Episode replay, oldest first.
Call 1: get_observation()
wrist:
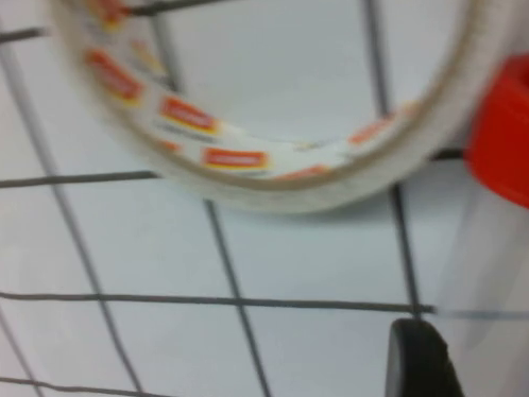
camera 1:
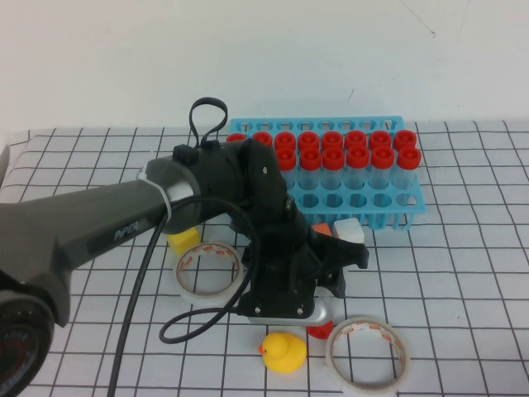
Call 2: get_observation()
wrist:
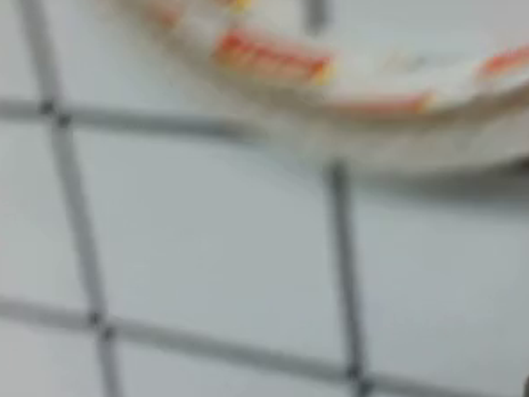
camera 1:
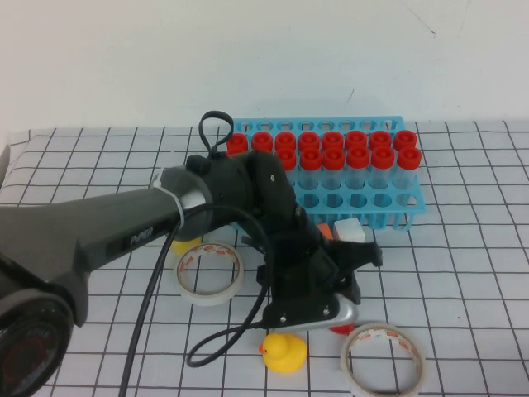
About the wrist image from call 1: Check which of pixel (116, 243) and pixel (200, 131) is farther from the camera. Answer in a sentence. That would be pixel (116, 243).
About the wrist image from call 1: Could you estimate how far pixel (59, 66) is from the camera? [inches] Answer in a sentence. I'd estimate 7 inches.
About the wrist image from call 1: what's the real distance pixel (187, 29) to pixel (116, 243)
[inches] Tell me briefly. Around 3 inches.
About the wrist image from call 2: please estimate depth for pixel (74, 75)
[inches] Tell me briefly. Approximately 7 inches.
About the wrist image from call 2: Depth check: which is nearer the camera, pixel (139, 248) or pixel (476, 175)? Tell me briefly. Pixel (476, 175), I think.
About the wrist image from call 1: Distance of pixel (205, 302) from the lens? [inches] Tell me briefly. 8 inches from the camera.
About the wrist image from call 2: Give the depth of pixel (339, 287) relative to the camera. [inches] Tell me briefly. Roughly 7 inches from the viewpoint.
